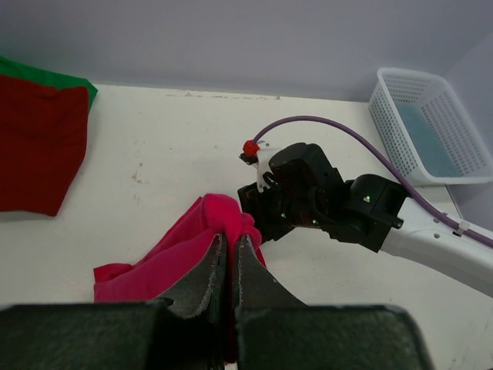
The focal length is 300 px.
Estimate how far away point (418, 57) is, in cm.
79.7
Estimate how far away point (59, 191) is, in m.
0.51
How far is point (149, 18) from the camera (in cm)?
54.7
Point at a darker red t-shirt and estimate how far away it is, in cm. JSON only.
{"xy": [38, 146], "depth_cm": 50.9}
